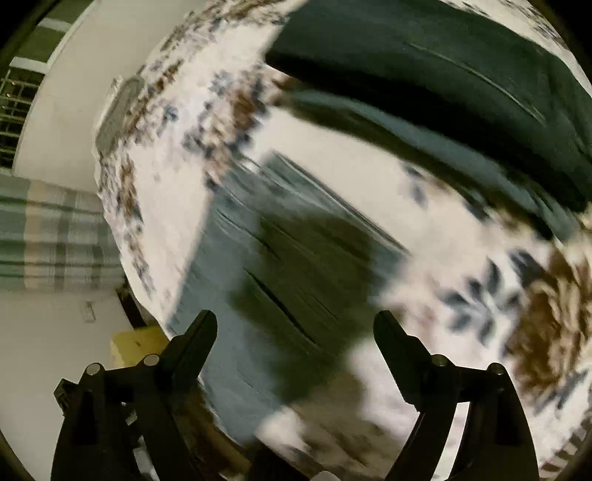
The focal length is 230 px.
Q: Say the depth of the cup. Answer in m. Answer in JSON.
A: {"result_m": null}
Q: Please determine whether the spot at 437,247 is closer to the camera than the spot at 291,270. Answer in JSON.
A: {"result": true}
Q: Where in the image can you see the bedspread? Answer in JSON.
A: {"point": [370, 170]}
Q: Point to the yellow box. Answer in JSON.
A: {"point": [137, 344]}
